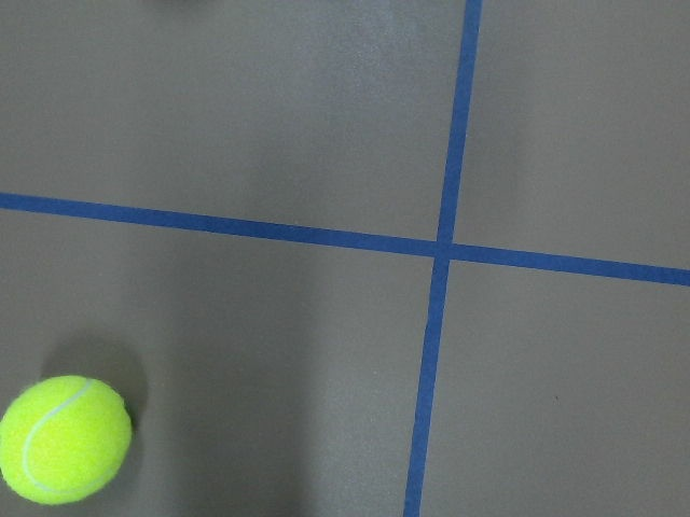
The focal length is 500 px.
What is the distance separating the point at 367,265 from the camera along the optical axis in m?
0.314

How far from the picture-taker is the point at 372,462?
0.316 m

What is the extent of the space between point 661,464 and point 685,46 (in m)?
0.264

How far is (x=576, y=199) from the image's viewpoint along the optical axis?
1.021ft

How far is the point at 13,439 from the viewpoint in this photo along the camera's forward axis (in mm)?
257

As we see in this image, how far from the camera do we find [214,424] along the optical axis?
12.50 inches

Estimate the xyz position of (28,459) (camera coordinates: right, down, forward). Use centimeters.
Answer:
(-16.3, 10.4, 25.4)

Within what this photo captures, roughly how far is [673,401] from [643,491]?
0.200 feet

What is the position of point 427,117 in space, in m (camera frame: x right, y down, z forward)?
(0.052, -0.087, 0.312)

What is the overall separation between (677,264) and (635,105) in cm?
10.3

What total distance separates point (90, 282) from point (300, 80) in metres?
0.186

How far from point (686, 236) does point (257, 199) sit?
0.887 ft

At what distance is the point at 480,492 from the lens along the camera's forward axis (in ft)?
1.037

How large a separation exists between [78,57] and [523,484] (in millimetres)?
392

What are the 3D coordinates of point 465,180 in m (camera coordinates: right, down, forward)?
(0.075, -0.048, 0.312)

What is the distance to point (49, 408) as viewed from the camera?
0.865ft

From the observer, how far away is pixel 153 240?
31.6cm

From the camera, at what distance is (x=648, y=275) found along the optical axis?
31.2 centimetres
